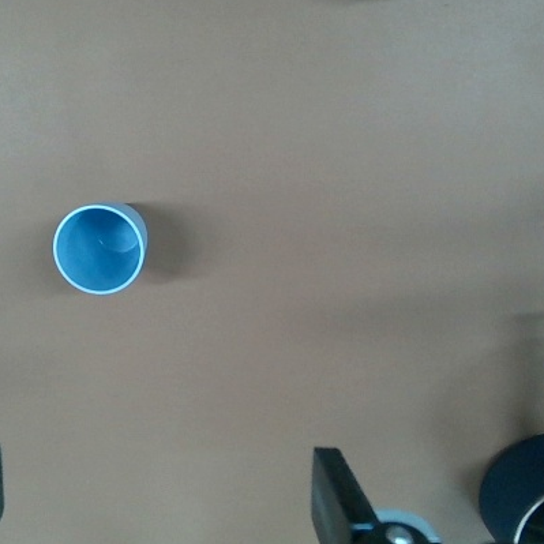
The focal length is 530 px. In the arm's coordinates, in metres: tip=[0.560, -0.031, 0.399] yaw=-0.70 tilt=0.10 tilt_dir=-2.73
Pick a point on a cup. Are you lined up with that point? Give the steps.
Cup: at (101, 239)
Where the gripper would land: (200, 245)
Error right in the image ≈ -0.105 m
Error up in the image ≈ 0.007 m
Image right, in the arm's axes = (cos(yaw), sin(yaw)) = (cos(-0.70), sin(-0.70)) = (0.765, -0.644)
Image up, in the arm's axes = (-sin(yaw), cos(yaw)) = (0.644, 0.765)
Move = error right × image right + error up × image up = -0.105 × (0.765, -0.644) + 0.007 × (0.644, 0.765) = (-0.076, 0.073) m
Goal = tip + move = (0.560, -0.031) + (-0.076, 0.073) = (0.484, 0.042) m
Distance to move = √((-0.076)² + 0.073²) = 0.105 m
Lined up (within 0.02 m)? 0.105 ≥ 0.02, so no
